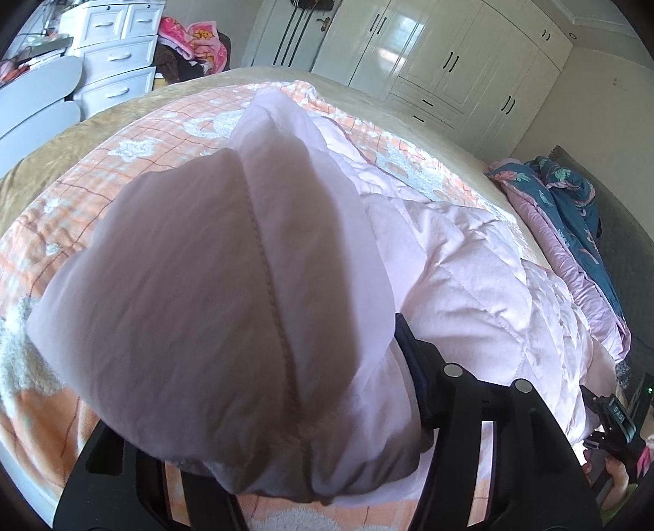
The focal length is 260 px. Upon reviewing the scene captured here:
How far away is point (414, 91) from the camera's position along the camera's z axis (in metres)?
2.023

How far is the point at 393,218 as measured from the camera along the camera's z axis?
0.131m

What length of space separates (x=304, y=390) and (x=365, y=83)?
2744mm

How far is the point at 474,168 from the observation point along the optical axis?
1124 mm

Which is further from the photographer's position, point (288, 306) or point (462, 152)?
point (462, 152)

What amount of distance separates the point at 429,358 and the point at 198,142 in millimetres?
370

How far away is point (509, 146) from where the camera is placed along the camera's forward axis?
7.062 feet

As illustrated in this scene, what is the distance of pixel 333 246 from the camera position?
84mm

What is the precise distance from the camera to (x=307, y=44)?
2.142 m

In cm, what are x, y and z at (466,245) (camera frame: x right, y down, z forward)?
(8.7, -1.2, 14.3)

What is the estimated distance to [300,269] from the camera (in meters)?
0.078

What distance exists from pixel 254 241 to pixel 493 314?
0.115 metres

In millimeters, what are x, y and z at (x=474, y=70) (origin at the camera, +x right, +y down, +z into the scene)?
(1501, -1967, 1681)

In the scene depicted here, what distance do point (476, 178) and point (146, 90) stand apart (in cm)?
177.9

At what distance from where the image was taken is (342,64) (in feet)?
6.354

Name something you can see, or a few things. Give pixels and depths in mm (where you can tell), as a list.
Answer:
- orange checked blanket (79, 212)
- quilted pink jacket (472, 286): 117 mm

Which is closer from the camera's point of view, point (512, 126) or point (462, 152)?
point (462, 152)

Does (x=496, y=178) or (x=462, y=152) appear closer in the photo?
(x=496, y=178)
